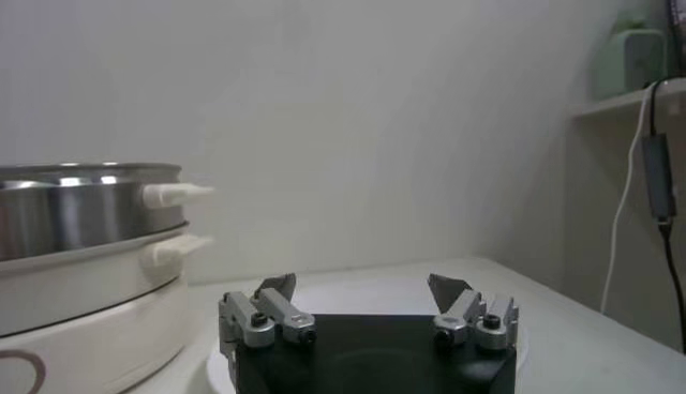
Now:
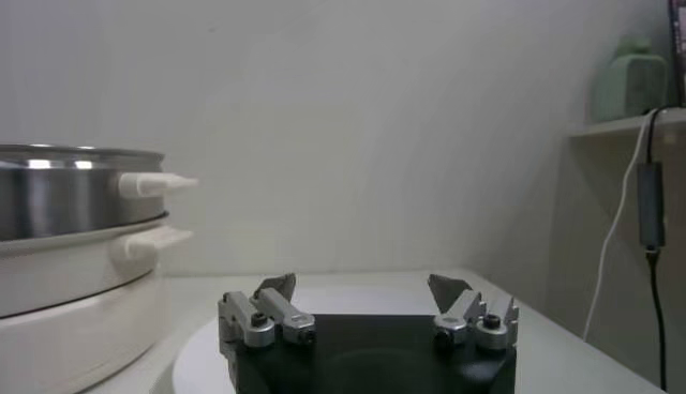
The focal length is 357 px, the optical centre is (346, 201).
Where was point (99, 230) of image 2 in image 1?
[127, 240]
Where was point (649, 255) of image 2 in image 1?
[661, 227]
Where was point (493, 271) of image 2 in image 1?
[507, 256]
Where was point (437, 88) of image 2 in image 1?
[437, 80]
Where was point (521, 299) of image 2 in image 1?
[536, 280]
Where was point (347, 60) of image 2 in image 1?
[346, 60]
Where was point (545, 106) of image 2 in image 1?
[545, 89]
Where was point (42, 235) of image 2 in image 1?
[77, 247]
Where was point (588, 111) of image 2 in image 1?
[589, 90]
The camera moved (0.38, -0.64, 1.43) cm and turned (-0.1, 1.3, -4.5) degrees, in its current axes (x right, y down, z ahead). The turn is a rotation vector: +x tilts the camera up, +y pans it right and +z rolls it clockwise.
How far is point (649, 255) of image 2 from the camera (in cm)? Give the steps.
Match in image 1: (661, 227)
Lens distortion: small
Without the rotation = (661, 227) rotated by (0.1, -1.3, 4.5) degrees = (644, 250)
Parallax in x = 644 − 649 = -5 px, too small to triangulate
Estimated depth ≈ 49.1 cm
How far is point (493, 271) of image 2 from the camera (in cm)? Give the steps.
Match in image 1: (507, 256)
Lens distortion: small
Without the rotation = (507, 256) rotated by (0.1, -1.3, 4.5) degrees = (493, 267)
Parallax in y = 267 − 271 = -4 px, too small to triangulate
Estimated depth ≈ 71.7 cm
